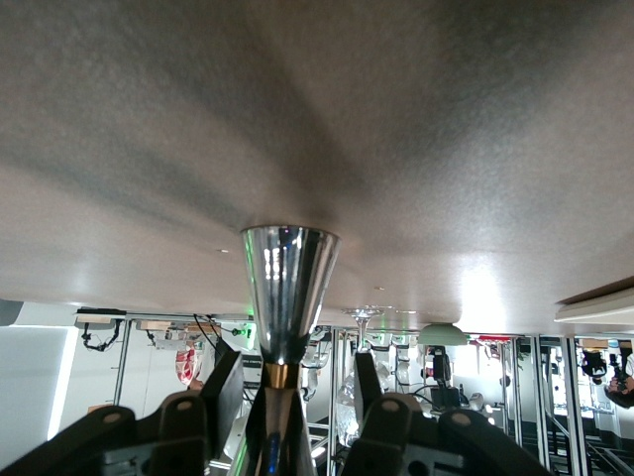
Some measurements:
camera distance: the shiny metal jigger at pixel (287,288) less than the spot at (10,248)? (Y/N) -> Y
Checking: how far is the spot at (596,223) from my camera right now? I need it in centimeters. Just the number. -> 11.7
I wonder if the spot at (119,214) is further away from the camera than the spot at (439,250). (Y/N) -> N
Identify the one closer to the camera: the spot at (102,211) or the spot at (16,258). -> spot at (102,211)
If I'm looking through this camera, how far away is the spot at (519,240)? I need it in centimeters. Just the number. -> 14.1
